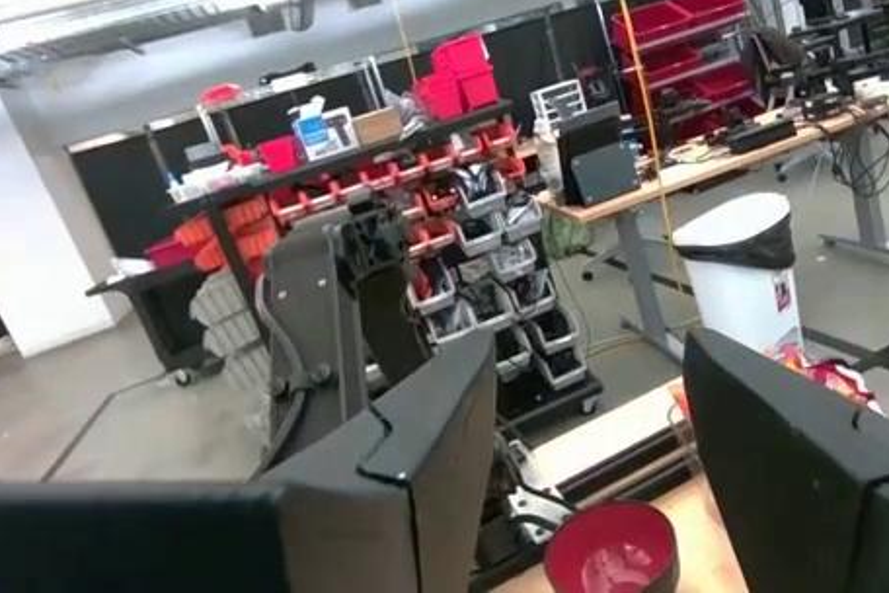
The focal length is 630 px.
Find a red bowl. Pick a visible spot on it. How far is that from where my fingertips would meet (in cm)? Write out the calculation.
Where the fingertips would meet: pixel (589, 353), depth ≈ 10.9 cm
Red bowl: pixel (613, 545), depth ≈ 56.4 cm
Ahead = object depth − fingertip depth = 56.4 − 10.9 = 45.5 cm
Right of the fingertips ≈ 6.6 cm
Down from the fingertips ≈ 25.0 cm
Total distance = √(ahead² + right² + down²) = √(45.5² + 6.6² + 25.0²) = 52.3 cm
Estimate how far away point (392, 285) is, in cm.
46.5
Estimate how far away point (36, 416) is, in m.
3.993
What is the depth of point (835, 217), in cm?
349.3
